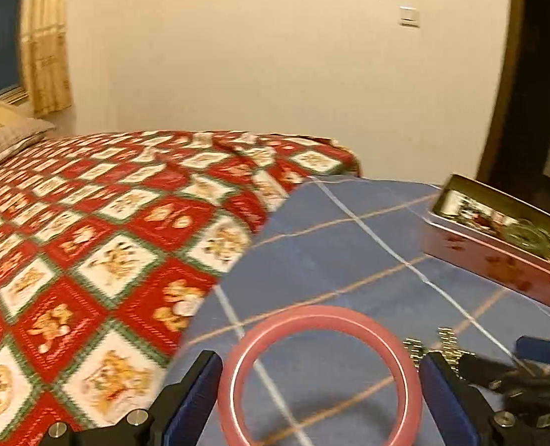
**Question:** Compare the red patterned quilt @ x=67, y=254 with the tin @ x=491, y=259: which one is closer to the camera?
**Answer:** the tin

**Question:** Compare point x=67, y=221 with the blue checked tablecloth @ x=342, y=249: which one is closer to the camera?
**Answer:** the blue checked tablecloth @ x=342, y=249

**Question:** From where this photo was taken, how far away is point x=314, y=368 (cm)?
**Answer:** 18.8 centimetres

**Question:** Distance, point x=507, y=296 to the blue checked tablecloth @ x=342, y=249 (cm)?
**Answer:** 18.5 centimetres

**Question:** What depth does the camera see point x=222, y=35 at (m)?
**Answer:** 1.470 metres

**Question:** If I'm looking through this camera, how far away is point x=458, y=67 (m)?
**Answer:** 1.073 metres

